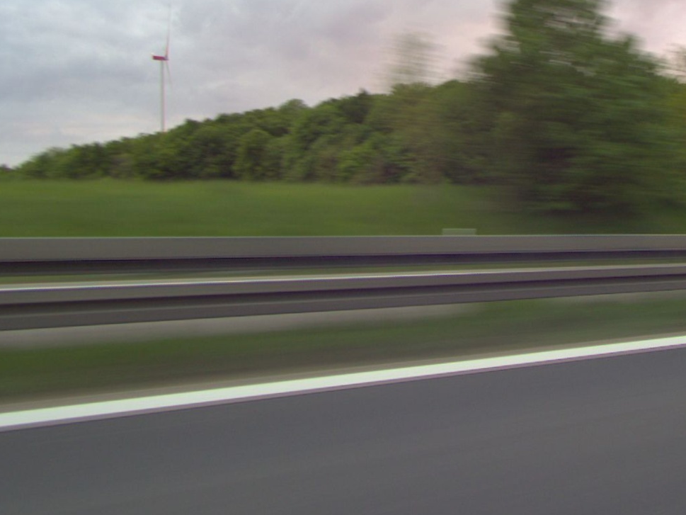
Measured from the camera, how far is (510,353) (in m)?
6.97

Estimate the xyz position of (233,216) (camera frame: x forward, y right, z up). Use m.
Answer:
(25.36, -3.75, 1.42)

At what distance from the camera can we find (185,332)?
25.9 ft

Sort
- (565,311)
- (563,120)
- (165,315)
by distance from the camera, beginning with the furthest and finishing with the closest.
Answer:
(563,120) > (565,311) > (165,315)

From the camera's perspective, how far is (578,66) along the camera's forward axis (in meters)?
29.0

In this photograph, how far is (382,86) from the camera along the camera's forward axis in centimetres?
2965

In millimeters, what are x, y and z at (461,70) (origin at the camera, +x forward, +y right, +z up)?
(32413, 5695, 8556)

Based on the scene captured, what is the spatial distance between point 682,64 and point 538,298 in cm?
3492

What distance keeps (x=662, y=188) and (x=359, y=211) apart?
1583 cm

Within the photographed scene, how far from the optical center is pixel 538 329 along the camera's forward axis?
870 cm

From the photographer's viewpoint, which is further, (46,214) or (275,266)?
(46,214)

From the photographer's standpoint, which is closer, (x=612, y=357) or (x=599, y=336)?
(x=612, y=357)

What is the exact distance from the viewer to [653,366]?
6.42 m

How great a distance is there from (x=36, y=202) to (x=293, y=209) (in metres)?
8.36

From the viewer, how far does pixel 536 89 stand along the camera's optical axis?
2951 cm

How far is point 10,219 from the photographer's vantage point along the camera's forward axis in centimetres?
2255

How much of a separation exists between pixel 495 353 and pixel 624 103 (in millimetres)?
25845

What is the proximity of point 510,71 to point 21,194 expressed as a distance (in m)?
20.4

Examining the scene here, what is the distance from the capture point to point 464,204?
3031 cm

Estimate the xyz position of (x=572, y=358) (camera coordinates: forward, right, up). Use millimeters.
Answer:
(6767, 2288, -979)

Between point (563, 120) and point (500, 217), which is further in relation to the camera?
point (563, 120)

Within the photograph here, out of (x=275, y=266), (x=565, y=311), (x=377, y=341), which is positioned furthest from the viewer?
(x=565, y=311)

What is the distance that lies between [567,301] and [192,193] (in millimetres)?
20228
